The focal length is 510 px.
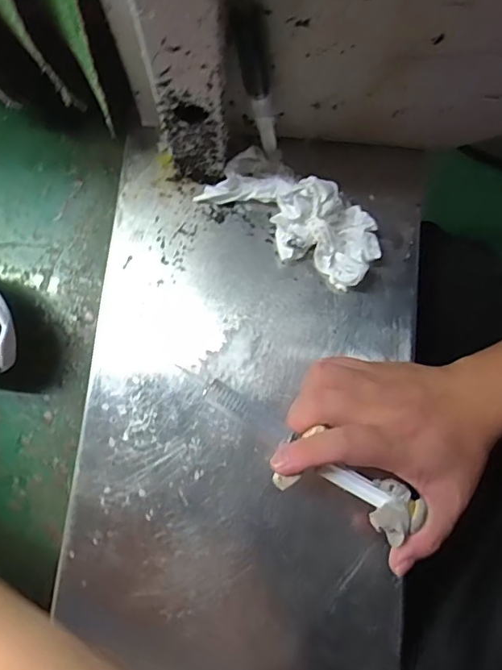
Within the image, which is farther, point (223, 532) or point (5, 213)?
point (5, 213)

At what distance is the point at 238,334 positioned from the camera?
1.252 ft

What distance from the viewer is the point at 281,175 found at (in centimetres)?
38.0

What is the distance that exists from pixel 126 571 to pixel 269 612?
100mm

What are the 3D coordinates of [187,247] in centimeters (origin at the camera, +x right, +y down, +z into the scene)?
(-5.0, -6.8, 39.1)

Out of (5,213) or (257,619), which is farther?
(5,213)

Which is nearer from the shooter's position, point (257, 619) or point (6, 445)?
point (257, 619)

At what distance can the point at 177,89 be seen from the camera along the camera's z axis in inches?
10.96

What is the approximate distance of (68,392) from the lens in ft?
1.314

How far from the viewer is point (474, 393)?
34.0 cm

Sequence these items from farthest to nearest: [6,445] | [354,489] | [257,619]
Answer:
[6,445]
[257,619]
[354,489]

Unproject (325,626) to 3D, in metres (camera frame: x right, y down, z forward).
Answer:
(0.048, 0.191, 0.358)

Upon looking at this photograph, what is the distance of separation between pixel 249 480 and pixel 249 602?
0.259 feet

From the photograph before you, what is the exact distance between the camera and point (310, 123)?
0.373 metres

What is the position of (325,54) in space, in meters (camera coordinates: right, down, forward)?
(0.044, -0.167, 0.299)

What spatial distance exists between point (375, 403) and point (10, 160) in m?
0.353

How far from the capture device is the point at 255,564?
1.196ft

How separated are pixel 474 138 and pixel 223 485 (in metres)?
0.306

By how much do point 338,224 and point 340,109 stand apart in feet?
0.265

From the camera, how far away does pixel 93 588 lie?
1.149 feet

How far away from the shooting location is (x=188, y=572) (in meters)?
0.361

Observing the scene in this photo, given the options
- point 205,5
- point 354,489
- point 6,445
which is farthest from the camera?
point 6,445

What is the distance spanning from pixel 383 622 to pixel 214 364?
0.202 meters
